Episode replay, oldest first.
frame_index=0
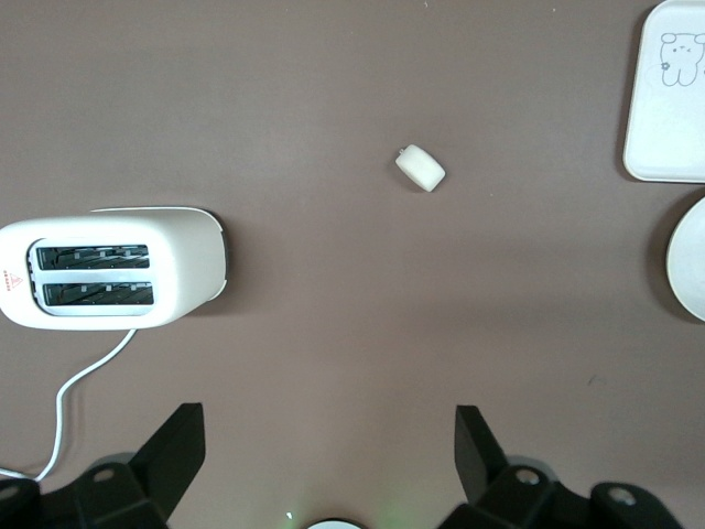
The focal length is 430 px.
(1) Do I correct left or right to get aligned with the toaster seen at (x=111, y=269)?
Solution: left
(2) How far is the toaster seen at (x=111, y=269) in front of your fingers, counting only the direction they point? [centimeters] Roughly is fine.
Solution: 31 cm
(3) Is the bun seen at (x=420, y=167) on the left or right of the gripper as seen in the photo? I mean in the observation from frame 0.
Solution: right
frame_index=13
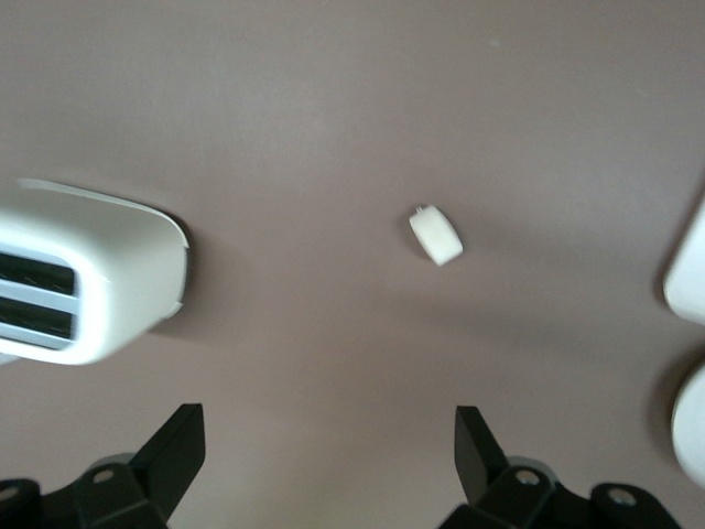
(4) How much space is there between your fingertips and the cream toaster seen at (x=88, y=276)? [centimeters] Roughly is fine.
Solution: 29 cm
